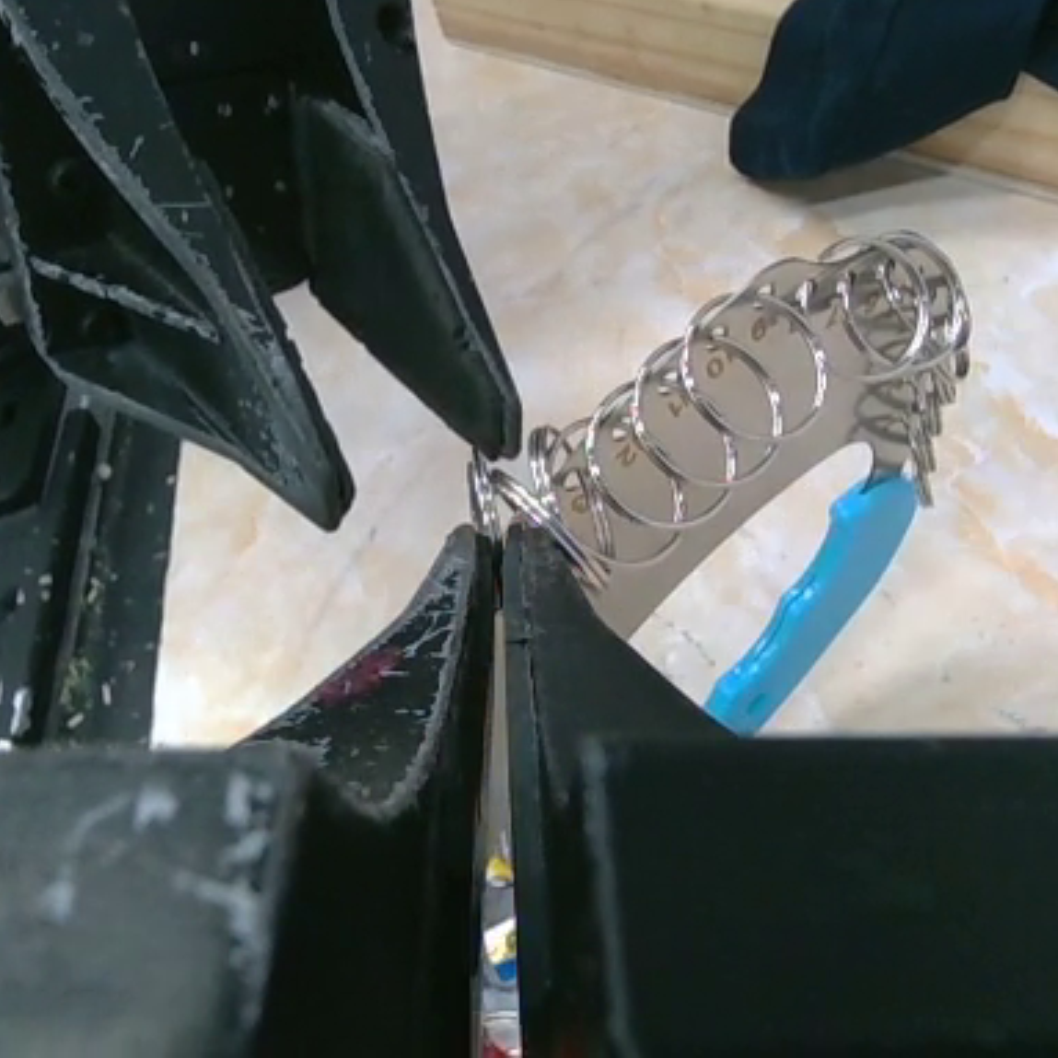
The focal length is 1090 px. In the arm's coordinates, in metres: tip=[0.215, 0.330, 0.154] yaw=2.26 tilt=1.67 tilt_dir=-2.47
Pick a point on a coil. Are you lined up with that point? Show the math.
Coil: pixel (866, 319)
Where the gripper would land if lowered straight down: (632, 929)
Error right in the image ~ 0.056 m
Error up in the image ~ 0.038 m
Image right, in the arm's axes = (cos(yaw), sin(yaw)) = (cos(2.26), sin(2.26)) = (-0.636, 0.772)
Image up, in the arm's axes = (-sin(yaw), cos(yaw)) = (-0.772, -0.636)
Move = error right * image right + error up * image up = 0.056 * (-0.636, 0.772) + 0.038 * (-0.772, -0.636) = (-0.065, 0.019) m
Goal = tip + move = (0.215, 0.330) + (-0.065, 0.019) = (0.150, 0.349) m
Length of the move = sqrt((-0.065)**2 + 0.019**2) = 0.068 m
Lined up (within 0.02 m)? 0.068 >= 0.02, so no
